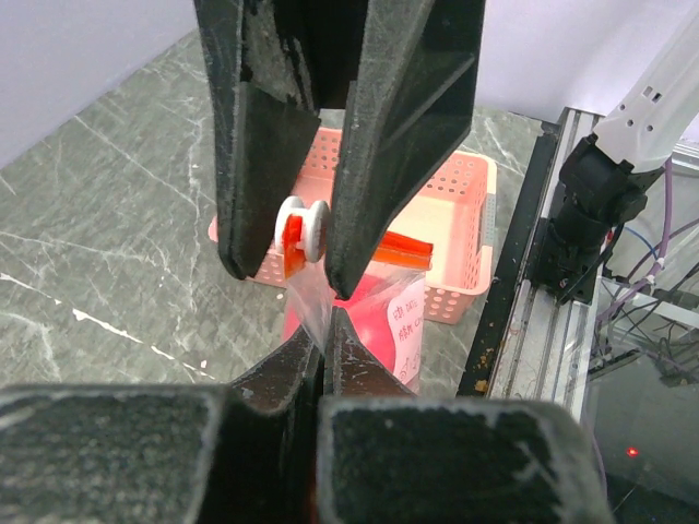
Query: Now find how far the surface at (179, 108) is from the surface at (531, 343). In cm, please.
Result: 64.6 centimeters.
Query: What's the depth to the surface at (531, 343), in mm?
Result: 475 millimeters.
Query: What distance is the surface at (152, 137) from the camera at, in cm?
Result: 66.9 centimeters.
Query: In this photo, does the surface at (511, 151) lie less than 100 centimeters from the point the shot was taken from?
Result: Yes.
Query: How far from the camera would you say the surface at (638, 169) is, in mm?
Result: 413 millimeters.
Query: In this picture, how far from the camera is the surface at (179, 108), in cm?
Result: 71.3 centimeters.
